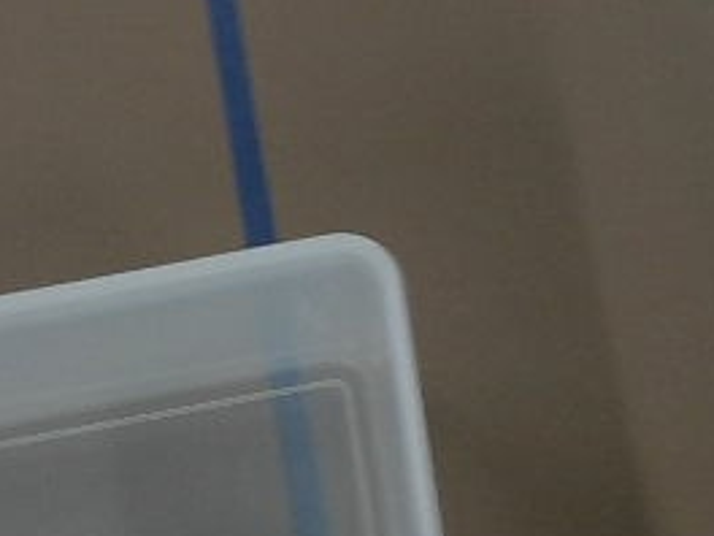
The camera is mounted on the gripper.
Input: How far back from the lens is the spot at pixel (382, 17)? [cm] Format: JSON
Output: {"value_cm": 42.8}
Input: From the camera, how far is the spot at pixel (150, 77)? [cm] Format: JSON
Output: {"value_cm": 42.5}
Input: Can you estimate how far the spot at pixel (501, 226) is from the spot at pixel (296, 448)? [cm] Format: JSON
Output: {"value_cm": 9.7}
